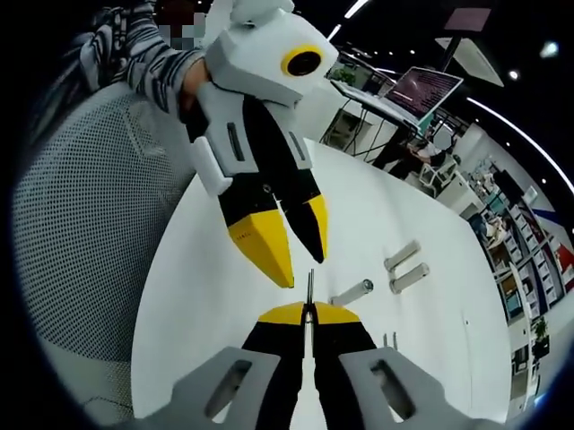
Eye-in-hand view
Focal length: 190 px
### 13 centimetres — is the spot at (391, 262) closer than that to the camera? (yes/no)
no

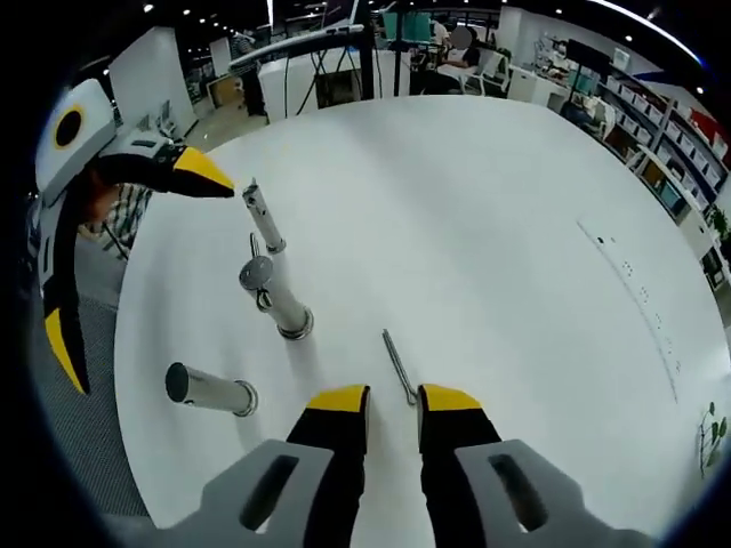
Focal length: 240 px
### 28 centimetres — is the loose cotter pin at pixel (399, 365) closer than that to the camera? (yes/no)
yes

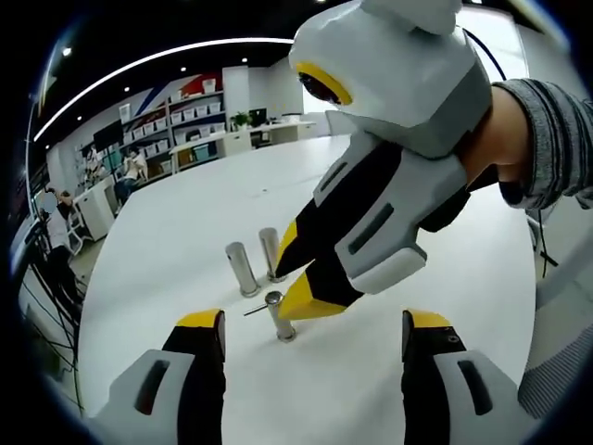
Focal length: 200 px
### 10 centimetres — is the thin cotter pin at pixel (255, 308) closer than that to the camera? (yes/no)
no

